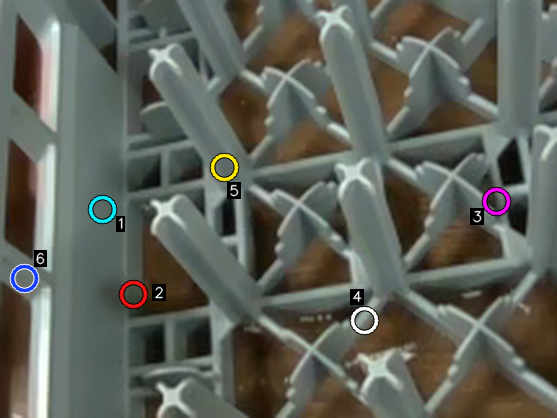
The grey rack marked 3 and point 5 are 9.8 cm apart.
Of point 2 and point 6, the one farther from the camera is point 2.
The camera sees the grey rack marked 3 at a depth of 29.6 cm.
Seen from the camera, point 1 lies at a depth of 30.9 cm.
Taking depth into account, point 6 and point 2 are 6.4 cm apart.
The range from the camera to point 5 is 30.8 cm.
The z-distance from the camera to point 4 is 28.7 cm.
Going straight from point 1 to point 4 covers 10.4 cm.
